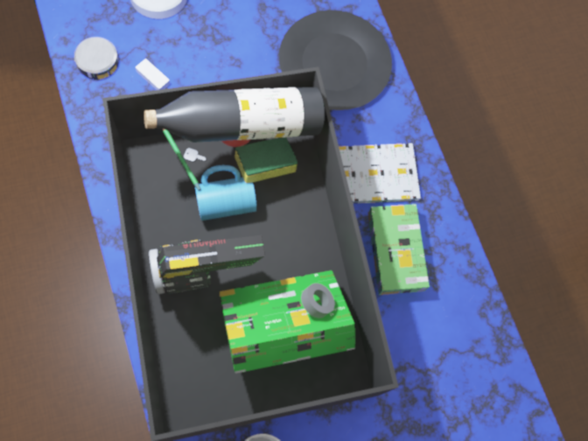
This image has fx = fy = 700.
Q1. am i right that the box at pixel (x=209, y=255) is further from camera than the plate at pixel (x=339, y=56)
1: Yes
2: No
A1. 2

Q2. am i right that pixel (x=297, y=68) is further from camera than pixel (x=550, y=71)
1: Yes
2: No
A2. 2

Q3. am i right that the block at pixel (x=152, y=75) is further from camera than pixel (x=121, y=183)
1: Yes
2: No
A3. 1

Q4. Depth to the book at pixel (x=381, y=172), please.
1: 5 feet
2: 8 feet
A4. 1

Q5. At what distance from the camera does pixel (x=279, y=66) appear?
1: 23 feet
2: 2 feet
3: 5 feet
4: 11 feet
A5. 3

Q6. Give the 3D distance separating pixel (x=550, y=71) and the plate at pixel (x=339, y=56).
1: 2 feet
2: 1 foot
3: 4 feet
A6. 3

